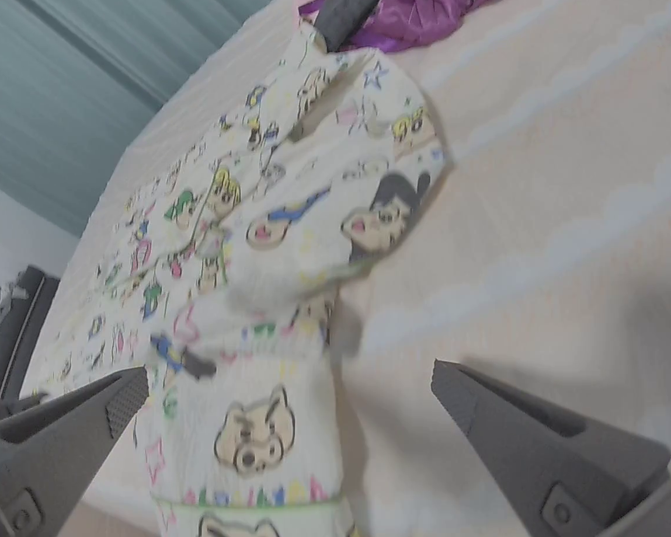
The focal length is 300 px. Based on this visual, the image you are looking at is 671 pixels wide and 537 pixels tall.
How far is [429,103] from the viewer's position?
0.183 metres

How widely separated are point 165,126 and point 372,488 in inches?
38.64

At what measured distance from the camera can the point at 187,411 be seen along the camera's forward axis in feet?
0.576

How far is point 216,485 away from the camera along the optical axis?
0.456ft

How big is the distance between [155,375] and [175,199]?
0.229 metres

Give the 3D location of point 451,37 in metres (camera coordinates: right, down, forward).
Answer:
(0.100, -0.177, 0.195)

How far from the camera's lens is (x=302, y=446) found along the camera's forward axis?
0.132 m

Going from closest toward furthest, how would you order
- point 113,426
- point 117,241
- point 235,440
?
point 113,426, point 235,440, point 117,241

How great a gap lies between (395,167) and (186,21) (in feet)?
5.293

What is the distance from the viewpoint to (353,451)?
4.86 inches

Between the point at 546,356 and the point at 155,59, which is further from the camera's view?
the point at 155,59

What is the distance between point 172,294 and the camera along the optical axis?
259mm

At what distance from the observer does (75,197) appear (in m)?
1.666

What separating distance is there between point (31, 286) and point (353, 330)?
8.632ft

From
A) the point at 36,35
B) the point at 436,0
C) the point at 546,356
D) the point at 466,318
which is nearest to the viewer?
the point at 546,356

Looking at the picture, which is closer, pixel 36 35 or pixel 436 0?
pixel 436 0

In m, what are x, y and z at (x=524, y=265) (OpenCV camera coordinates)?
(0.077, 0.001, 0.116)

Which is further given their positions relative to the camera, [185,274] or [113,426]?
[185,274]

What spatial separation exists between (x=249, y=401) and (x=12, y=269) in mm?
2793

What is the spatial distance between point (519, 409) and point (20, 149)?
2.555 metres

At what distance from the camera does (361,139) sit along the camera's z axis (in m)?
0.207

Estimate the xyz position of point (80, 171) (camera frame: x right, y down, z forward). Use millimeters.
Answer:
(-1712, -612, 1517)

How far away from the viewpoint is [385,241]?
151 mm
